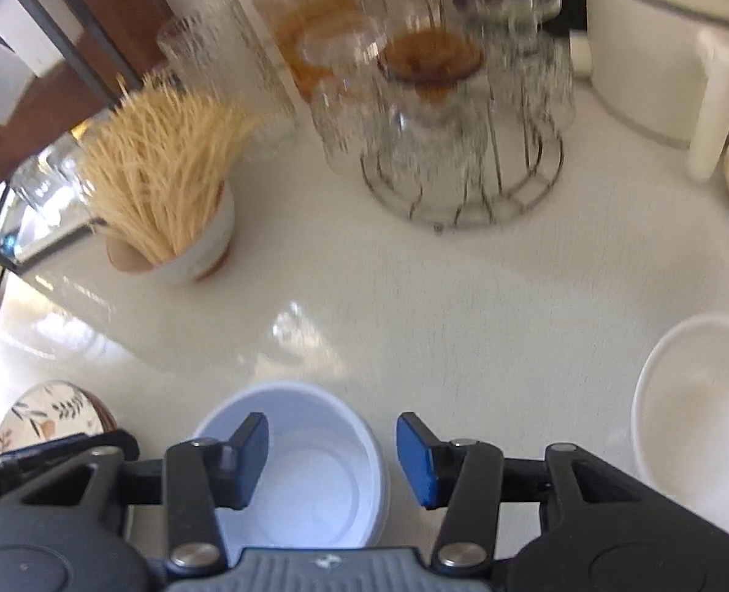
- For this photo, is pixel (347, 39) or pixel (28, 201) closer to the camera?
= pixel (347, 39)
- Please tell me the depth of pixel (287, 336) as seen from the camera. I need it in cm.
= 32.5
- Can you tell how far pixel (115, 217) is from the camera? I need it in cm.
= 32.7
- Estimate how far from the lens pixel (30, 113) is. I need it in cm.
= 41.0
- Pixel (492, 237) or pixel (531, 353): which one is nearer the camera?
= pixel (531, 353)
